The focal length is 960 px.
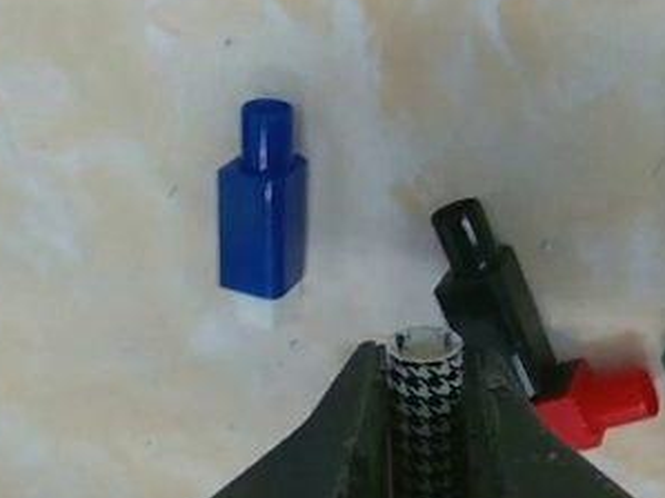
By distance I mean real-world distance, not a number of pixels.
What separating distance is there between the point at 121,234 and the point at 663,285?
0.347 feet

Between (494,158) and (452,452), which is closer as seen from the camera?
(452,452)

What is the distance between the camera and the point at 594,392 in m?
0.157

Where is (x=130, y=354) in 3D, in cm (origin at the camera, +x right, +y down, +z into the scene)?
(-4.3, 2.3, 21.0)

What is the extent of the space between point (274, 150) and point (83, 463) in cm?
10.9

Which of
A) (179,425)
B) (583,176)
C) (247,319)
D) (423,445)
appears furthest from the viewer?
(179,425)

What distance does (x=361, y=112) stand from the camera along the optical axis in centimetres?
16.2

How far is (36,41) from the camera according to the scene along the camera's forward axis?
0.184 meters

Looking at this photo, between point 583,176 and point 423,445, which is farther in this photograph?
point 583,176

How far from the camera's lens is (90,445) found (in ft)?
0.752

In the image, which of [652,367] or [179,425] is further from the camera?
[179,425]

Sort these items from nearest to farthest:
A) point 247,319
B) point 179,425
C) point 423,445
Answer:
point 423,445 → point 247,319 → point 179,425

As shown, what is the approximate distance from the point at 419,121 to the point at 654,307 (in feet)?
0.164

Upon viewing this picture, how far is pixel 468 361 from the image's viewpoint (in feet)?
0.430

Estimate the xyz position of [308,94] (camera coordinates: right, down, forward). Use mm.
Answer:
(-4, -26, 165)

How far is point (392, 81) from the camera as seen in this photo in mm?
158

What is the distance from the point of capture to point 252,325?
0.193 m

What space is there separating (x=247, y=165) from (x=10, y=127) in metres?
0.059

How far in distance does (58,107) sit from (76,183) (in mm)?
15

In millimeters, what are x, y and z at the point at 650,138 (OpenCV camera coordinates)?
(49, -17, 144)

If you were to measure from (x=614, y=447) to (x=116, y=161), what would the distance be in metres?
0.108

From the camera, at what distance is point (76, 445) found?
0.759ft

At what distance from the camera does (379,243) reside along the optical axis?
0.565 feet
